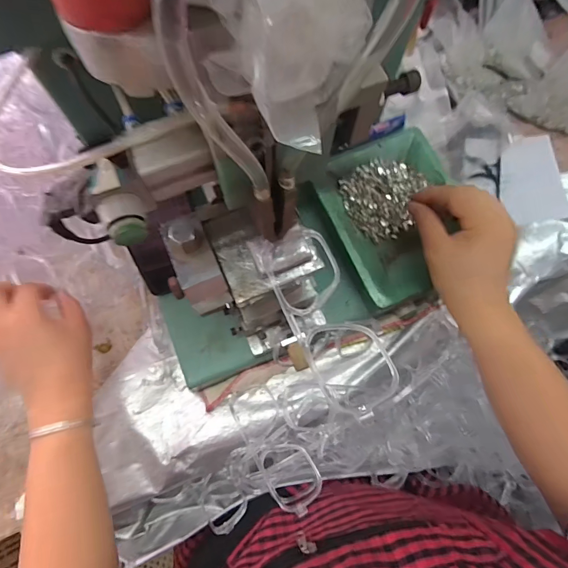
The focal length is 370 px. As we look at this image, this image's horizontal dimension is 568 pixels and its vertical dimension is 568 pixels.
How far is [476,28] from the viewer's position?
1.954ft

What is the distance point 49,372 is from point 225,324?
174mm

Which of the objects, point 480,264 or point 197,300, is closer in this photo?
point 197,300

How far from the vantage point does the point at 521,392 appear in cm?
33.9

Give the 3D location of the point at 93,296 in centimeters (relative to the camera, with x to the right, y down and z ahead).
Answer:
(-23.7, 1.6, 44.8)

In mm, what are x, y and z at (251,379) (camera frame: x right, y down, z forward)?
(-39, 112, 424)

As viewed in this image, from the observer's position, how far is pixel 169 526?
1.448 ft

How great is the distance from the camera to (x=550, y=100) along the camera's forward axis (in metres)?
0.607

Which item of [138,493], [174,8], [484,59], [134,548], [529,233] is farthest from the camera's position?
[484,59]

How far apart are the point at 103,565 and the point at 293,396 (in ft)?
0.789

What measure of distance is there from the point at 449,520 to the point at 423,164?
384 millimetres

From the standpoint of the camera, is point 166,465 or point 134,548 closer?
point 166,465

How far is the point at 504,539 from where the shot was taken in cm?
26.3

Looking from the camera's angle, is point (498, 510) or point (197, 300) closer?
point (197, 300)

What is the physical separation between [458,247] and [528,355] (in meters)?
0.115

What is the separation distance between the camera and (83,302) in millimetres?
442

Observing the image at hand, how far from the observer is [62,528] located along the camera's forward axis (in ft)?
1.003

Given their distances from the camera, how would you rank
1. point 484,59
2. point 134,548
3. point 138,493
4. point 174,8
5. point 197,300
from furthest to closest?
point 484,59
point 134,548
point 138,493
point 197,300
point 174,8

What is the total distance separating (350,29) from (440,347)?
429 millimetres

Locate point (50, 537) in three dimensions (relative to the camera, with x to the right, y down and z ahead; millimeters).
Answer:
(-199, 216, 300)

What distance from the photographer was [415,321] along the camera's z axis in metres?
0.457

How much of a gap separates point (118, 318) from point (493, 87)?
664 mm

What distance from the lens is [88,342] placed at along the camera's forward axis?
36.3 cm
